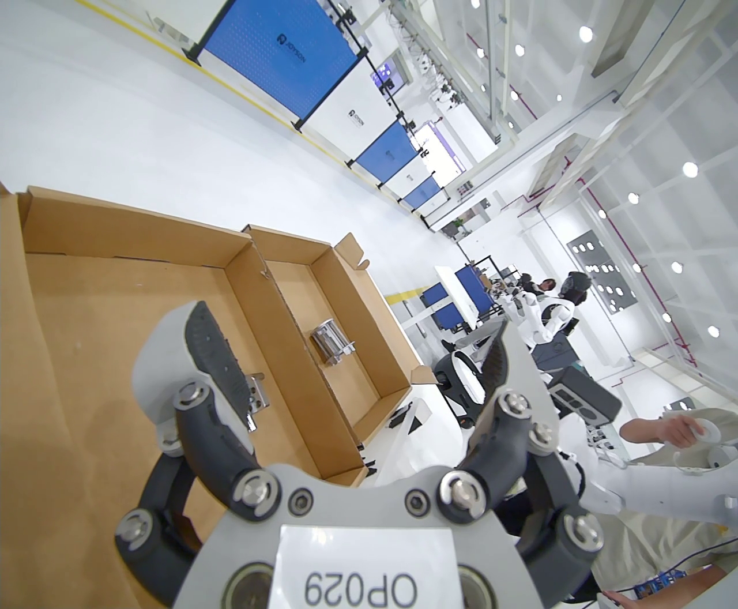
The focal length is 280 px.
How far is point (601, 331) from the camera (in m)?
6.066
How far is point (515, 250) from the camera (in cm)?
649.5
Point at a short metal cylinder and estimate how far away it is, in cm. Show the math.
Position in the image: (330, 342)
Edges: (317, 326), (341, 356)
Span in the image = √((341 − 317)² + (356 − 326)²) = 38 px
Physical span ≈ 6.0 cm
Distance from the camera = focal length × physical span / span in the image = 280 × 6.0 / 38 = 44.2 cm
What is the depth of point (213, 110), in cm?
191.9
